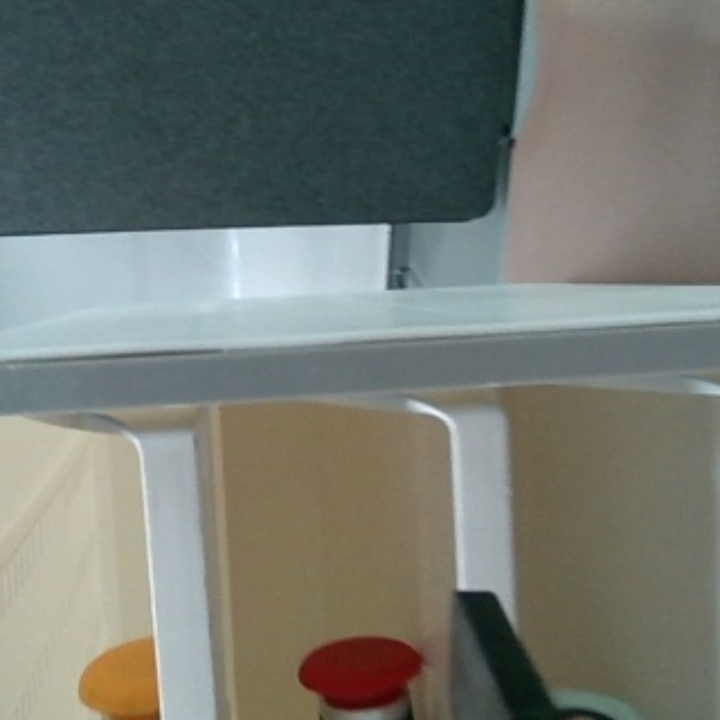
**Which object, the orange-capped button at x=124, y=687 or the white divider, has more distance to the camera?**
orange-capped button

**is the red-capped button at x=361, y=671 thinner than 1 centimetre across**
No.

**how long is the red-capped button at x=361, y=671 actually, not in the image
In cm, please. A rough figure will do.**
4

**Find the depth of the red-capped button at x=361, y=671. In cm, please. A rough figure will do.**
27

